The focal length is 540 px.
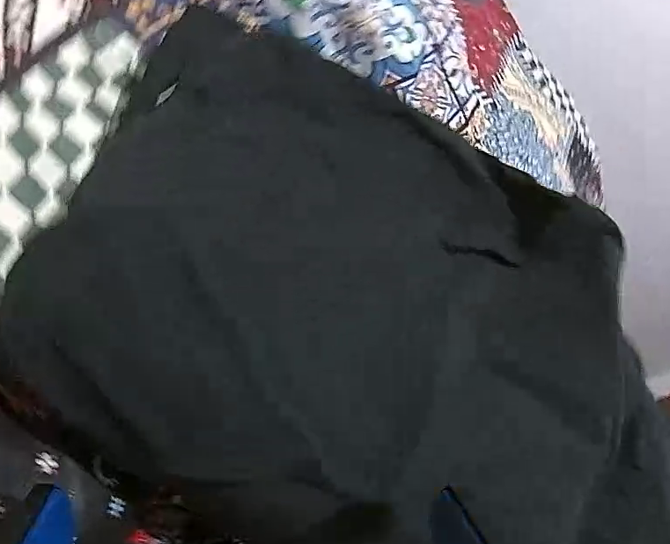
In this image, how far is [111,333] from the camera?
124 mm

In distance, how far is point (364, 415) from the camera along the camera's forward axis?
0.140 meters

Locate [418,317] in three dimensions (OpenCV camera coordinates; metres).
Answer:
(0.025, 0.013, 0.160)

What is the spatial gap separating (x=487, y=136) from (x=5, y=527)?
534 mm

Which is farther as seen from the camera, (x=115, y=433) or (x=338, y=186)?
(x=338, y=186)

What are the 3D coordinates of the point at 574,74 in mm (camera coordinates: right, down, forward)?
(650, -541, 1289)

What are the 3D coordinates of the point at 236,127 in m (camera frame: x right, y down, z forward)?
(-0.032, -0.050, 0.180)

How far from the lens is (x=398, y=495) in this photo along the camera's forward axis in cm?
13.5

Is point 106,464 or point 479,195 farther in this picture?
point 479,195

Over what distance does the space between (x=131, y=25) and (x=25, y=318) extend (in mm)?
205

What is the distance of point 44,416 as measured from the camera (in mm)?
133

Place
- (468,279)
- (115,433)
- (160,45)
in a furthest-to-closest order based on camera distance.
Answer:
(160,45) → (468,279) → (115,433)

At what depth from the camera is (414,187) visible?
188mm

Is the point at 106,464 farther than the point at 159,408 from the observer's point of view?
Yes

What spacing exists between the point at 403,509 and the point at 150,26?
0.896ft

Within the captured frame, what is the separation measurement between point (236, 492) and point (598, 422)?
0.117m

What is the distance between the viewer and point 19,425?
0.129m

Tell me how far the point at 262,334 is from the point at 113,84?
0.547 feet

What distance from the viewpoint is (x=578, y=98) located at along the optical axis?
1.336 meters

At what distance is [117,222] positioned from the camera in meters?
0.137

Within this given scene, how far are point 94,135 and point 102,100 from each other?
2.2 cm

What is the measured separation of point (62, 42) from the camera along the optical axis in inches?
8.27

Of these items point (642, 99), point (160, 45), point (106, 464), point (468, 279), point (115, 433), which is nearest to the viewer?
point (115, 433)
